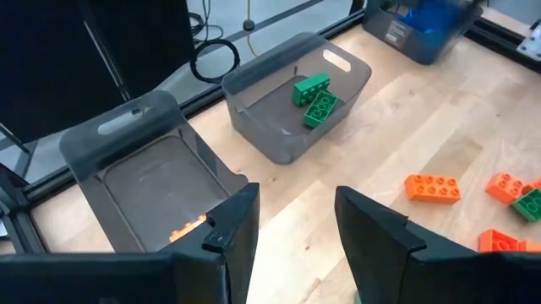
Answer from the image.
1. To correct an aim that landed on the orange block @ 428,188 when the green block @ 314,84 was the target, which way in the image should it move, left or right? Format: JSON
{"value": "left"}
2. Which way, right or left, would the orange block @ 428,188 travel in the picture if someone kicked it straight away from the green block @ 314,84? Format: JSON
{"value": "right"}
